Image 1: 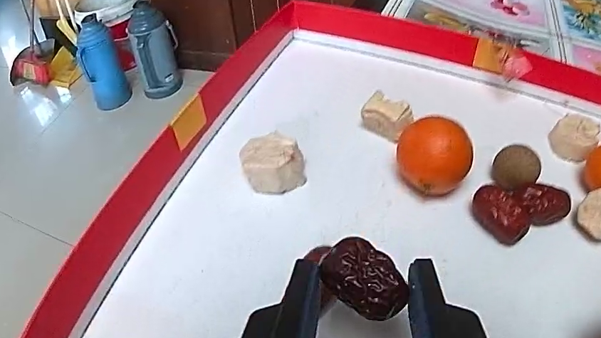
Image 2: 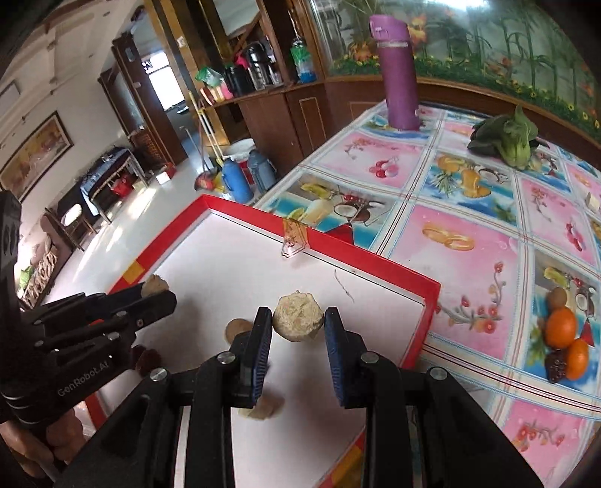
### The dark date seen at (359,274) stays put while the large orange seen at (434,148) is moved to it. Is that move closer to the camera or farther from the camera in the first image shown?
closer

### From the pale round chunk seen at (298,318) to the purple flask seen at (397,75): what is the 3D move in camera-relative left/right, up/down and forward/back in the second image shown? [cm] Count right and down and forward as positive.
17, -33, 16

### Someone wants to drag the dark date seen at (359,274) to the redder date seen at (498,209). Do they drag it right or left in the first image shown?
right

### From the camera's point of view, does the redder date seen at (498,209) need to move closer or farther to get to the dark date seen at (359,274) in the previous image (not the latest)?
closer

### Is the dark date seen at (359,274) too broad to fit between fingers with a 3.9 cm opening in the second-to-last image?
No.

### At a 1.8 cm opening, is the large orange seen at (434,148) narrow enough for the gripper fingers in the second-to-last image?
No.

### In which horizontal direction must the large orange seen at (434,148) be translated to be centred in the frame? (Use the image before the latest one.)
left

